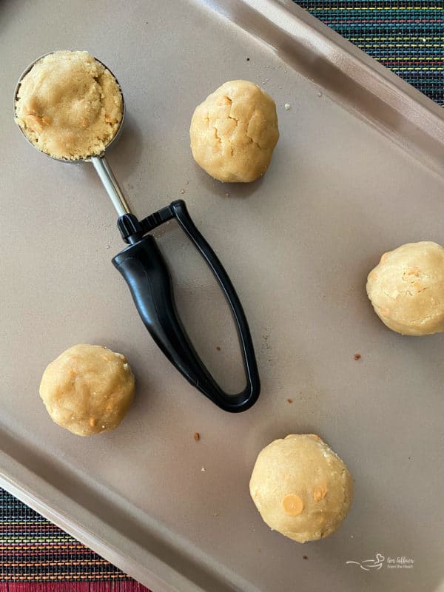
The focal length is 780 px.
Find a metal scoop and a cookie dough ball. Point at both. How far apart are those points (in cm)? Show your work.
Metal scoop: at (159, 285), depth ≈ 39.6 cm
Cookie dough ball: at (301, 488), depth ≈ 38.2 cm
Difference across the image ≈ 12.2 cm
Depth difference = 39.6 - 38.2 = 1.4 cm
Distance = √(difference across the image² + depth difference²) = √(12.2² + 1.4²) = 12.3 cm
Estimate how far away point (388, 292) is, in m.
0.394
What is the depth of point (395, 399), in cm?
41.6
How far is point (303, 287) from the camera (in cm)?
41.9
